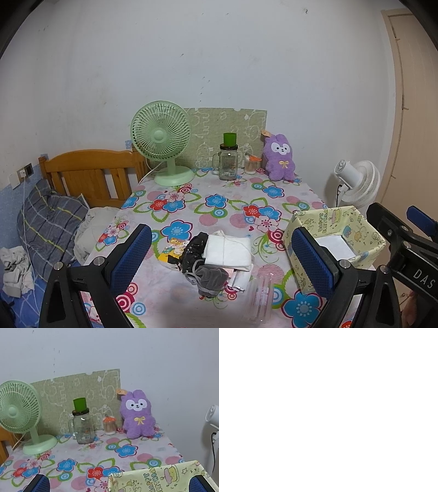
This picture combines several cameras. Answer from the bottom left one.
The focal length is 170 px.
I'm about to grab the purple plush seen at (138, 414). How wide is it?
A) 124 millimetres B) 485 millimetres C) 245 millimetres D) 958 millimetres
A
